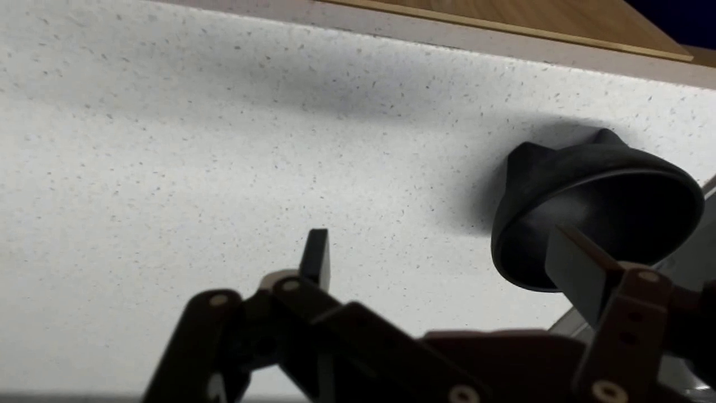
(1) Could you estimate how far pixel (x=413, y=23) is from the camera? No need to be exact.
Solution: Close to 24 cm.
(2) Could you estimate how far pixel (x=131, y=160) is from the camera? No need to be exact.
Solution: Close to 27 cm.
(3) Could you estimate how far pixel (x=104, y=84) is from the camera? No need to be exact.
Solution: Close to 23 cm.
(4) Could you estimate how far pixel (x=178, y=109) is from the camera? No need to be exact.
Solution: Close to 25 cm.
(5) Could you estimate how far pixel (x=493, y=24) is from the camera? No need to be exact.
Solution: Close to 26 cm.
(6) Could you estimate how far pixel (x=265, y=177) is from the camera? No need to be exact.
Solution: Close to 29 cm.
